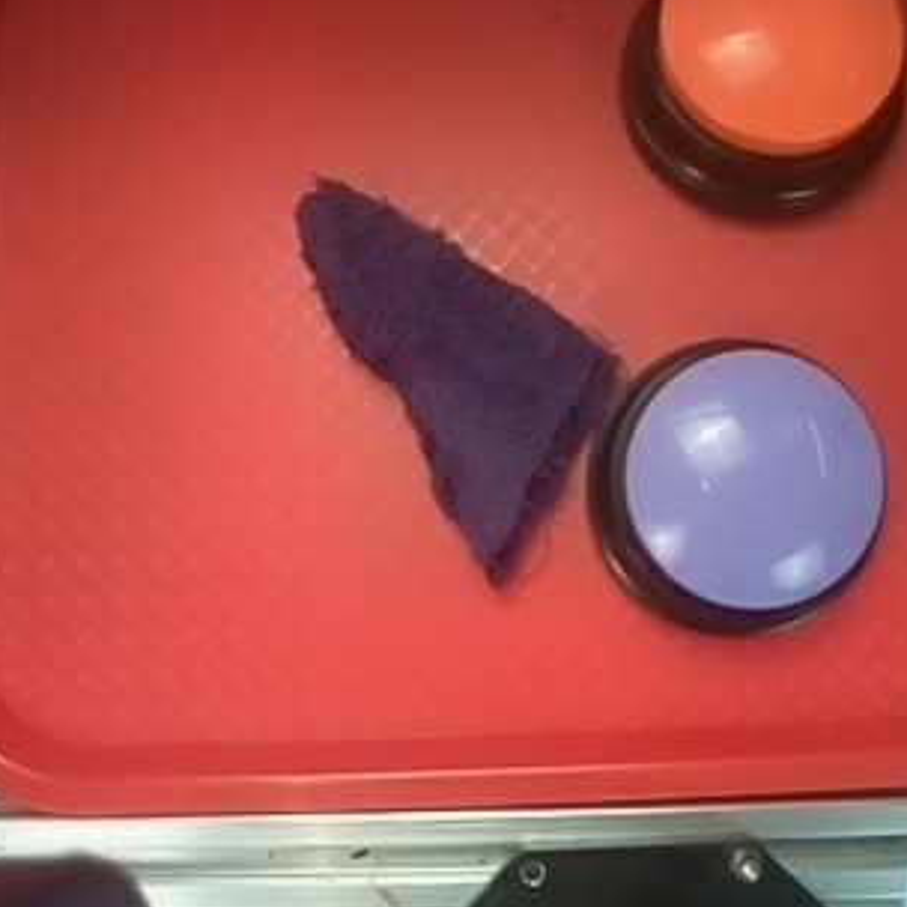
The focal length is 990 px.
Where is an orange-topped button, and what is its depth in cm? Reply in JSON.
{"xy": [777, 28], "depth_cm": 27.1}
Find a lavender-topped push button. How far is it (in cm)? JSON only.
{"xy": [738, 475], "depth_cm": 27.1}
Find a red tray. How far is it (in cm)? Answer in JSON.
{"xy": [195, 595], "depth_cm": 29.4}
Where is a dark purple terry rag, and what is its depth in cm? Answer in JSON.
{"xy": [505, 386], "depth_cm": 29.0}
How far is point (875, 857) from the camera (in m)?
0.29
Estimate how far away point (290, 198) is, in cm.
30.4
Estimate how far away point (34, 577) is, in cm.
29.4
